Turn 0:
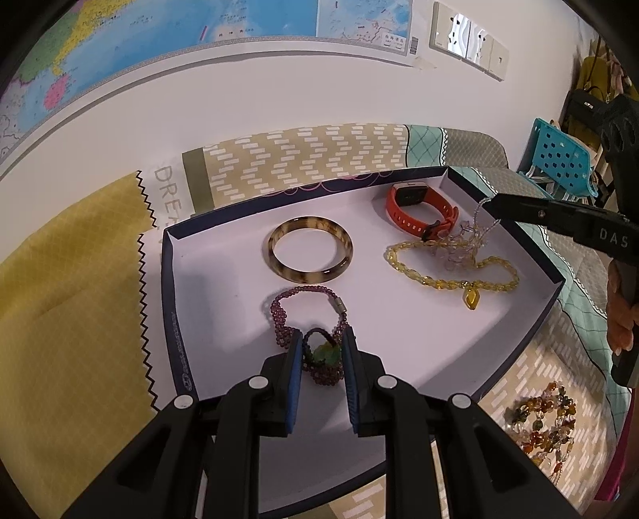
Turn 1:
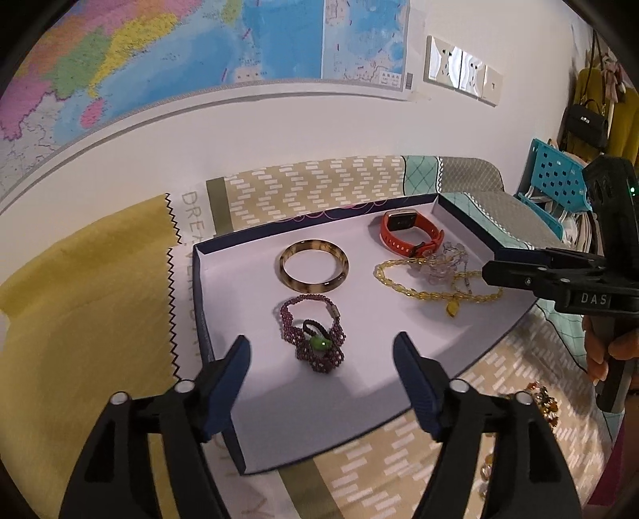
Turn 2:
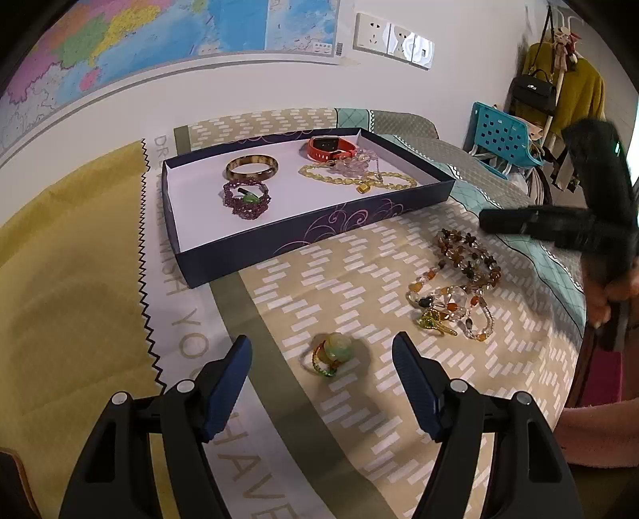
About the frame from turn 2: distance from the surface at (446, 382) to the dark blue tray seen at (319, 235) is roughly 14.3 cm
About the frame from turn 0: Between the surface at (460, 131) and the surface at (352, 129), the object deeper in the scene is the surface at (460, 131).
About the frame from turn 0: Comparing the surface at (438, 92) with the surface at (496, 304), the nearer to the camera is the surface at (496, 304).
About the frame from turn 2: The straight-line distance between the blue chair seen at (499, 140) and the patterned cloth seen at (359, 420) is 95.0 cm.
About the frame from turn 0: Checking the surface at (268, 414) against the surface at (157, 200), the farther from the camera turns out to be the surface at (157, 200).
